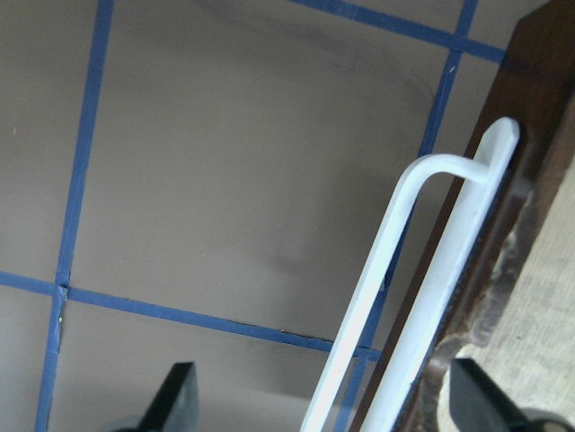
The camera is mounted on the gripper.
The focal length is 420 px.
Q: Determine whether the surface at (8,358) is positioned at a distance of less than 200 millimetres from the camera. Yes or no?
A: No
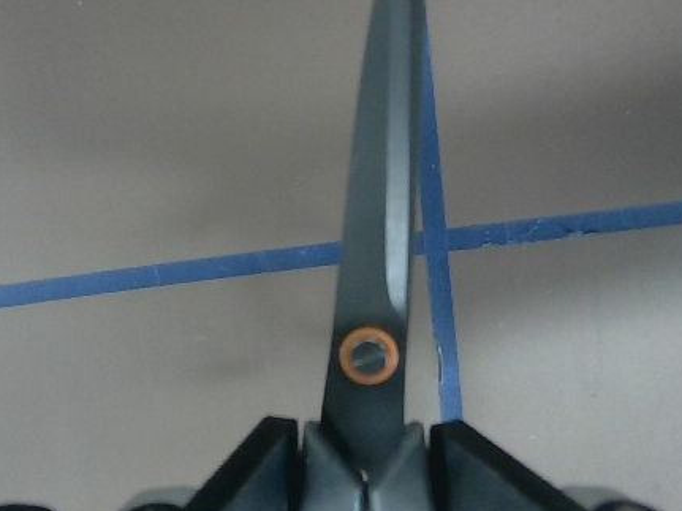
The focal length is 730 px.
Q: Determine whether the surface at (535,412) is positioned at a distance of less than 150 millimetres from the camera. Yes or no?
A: No
